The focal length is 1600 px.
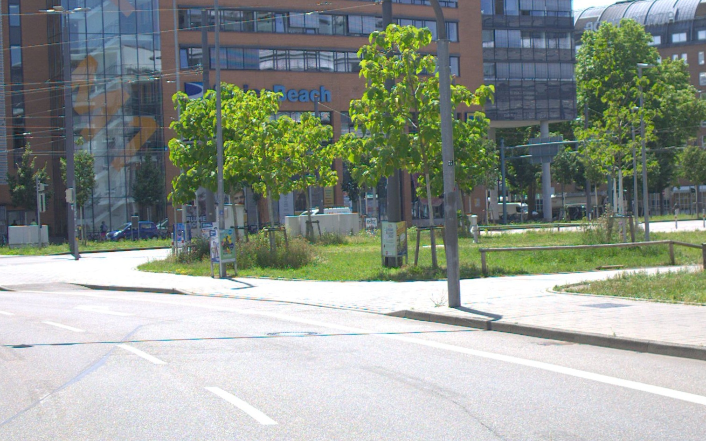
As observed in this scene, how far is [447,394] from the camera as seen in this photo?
14655 millimetres

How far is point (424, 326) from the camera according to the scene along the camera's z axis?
24.5 meters

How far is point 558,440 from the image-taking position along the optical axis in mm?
11351

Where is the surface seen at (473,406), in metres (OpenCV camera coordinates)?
(1.03, 1.58, 13.65)

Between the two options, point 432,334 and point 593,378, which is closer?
point 593,378

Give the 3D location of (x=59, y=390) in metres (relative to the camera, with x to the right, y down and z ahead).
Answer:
(-2.79, 1.61, 15.18)

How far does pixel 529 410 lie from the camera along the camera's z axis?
1308 cm

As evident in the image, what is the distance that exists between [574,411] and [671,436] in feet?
5.70

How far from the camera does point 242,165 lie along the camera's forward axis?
46940mm

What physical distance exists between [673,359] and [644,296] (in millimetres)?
7631

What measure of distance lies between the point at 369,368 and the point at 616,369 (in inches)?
105

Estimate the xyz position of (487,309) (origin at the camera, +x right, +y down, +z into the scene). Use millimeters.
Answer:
(2144, 1409, 25399)

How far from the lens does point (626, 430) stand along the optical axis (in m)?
11.7

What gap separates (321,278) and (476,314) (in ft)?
47.3

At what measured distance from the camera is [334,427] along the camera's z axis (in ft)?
40.0

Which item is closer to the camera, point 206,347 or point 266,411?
point 266,411

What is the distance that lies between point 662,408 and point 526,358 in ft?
17.8

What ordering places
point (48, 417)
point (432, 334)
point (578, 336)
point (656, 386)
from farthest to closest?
point (432, 334)
point (578, 336)
point (656, 386)
point (48, 417)

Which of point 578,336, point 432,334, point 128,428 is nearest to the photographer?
point 128,428

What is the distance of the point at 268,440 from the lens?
37.6 feet

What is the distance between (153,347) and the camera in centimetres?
2060

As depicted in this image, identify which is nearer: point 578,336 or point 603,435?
point 603,435

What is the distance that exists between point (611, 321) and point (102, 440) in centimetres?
1182
